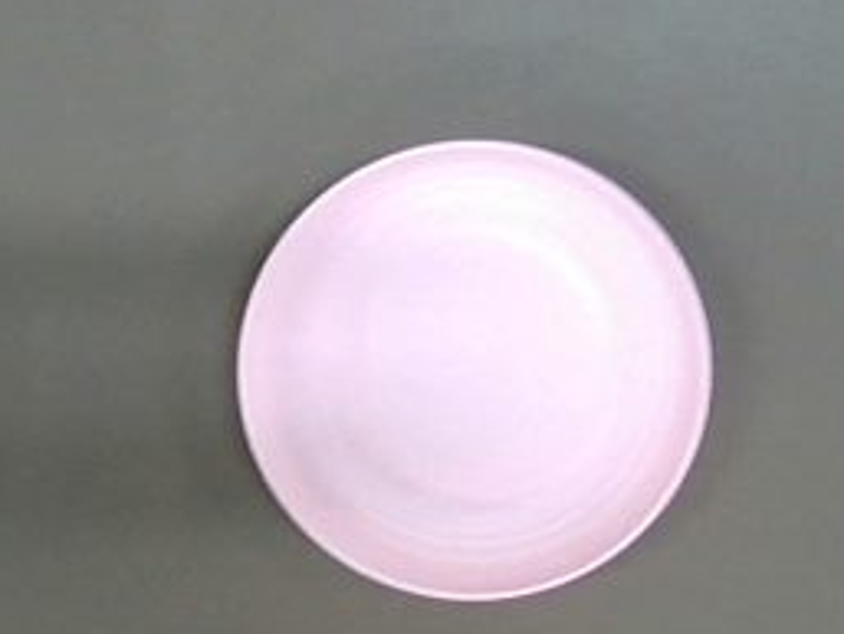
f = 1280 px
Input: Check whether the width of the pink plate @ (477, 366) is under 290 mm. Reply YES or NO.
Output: YES
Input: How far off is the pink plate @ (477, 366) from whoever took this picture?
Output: 549 mm
